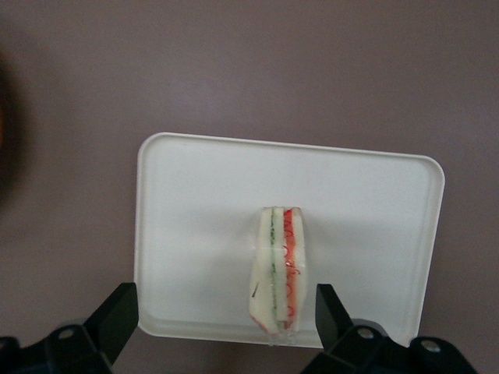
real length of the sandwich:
15.1 cm
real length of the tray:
38.7 cm
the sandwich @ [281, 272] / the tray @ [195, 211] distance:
13.1 cm
